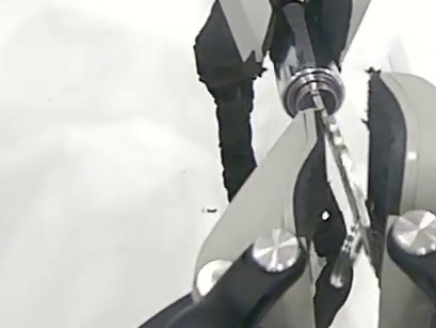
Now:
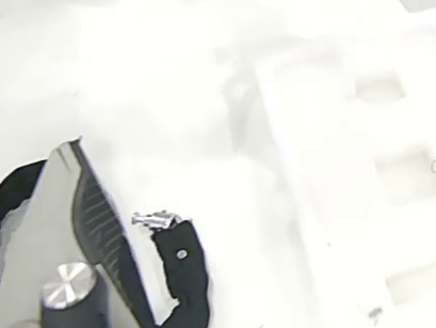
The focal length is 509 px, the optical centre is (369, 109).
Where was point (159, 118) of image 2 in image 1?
hidden
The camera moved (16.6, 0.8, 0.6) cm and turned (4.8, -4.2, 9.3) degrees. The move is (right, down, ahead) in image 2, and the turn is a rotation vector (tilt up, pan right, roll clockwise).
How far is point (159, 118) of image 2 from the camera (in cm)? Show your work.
In image 1: hidden, so can't triangulate
Estimated depth ≈ 49.6 cm
